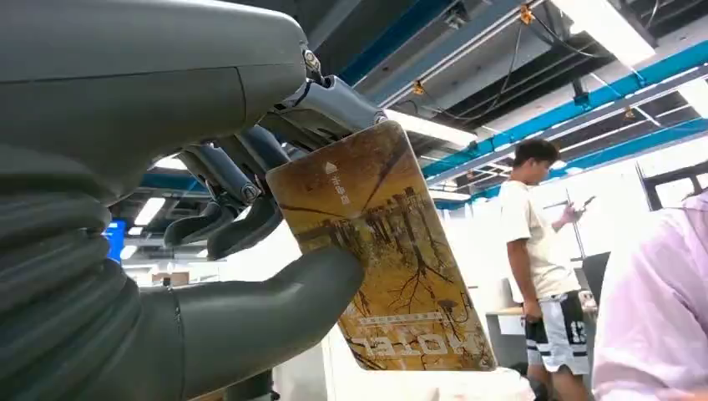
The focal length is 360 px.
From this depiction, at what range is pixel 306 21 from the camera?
243.4 centimetres
